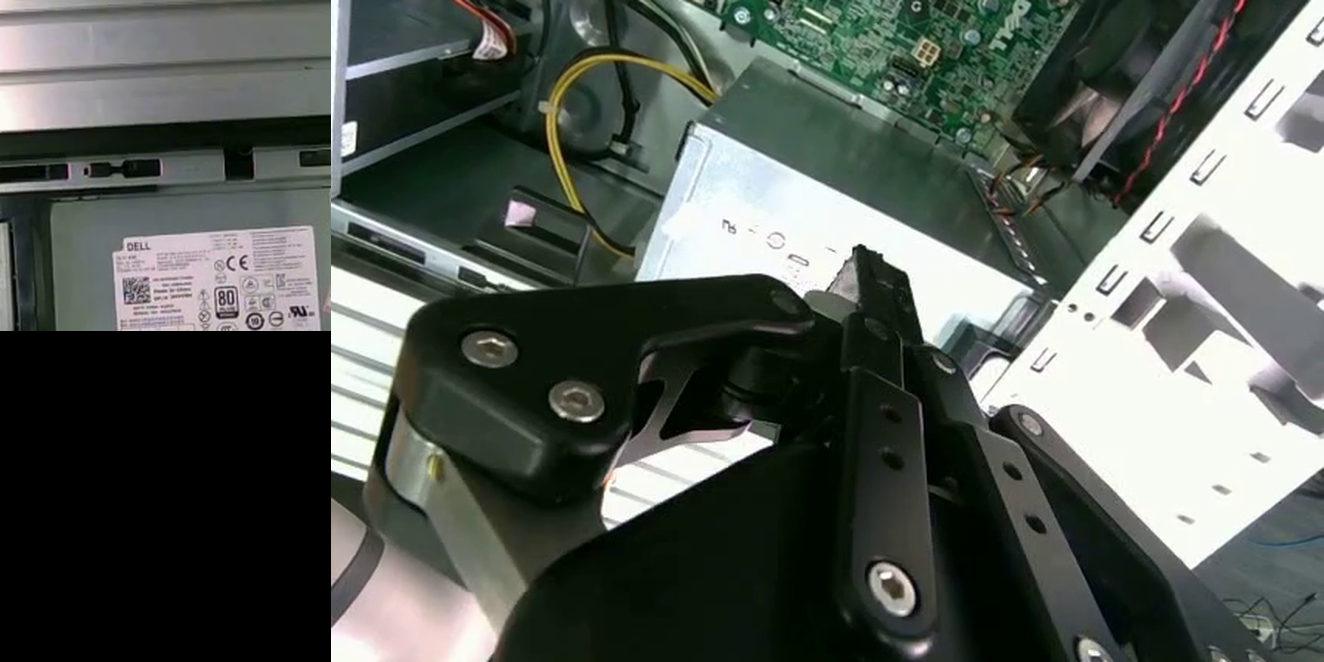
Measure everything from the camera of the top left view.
* **the surface at (217, 142) distance from the surface at (210, 296):** 6 cm
* **the surface at (210, 296) range from camera:** 22 cm
* **the surface at (21, 53) depth estimate:** 39 cm
* **estimated 3D distance, the surface at (321, 135) to the surface at (104, 223):** 9 cm
* **depth to the surface at (104, 223):** 22 cm
* **viewer distance to the surface at (55, 235):** 22 cm
* **sensor-to-surface at (217, 142) distance:** 22 cm
